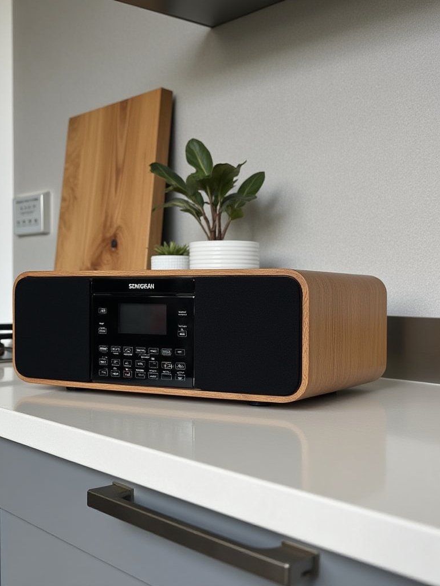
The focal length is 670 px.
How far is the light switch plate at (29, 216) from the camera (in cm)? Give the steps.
Edges: (31, 193), (31, 236)
True span ~ 11.7 cm
Span in pixels = 236 - 193 = 43 px
Depth = focal length * true span / span in pixels = 670 * 11.7 / 43 = 182.3 cm
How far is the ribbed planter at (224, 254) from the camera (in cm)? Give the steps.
Edges: (188, 255), (259, 254)
True span ~ 11.3 cm
Span in pixels = sqrt((259 - 188)**2 + (255 - 254)**2) = 71 px
Depth = focal length * true span / span in pixels = 670 * 11.3 / 71 = 106.6 cm
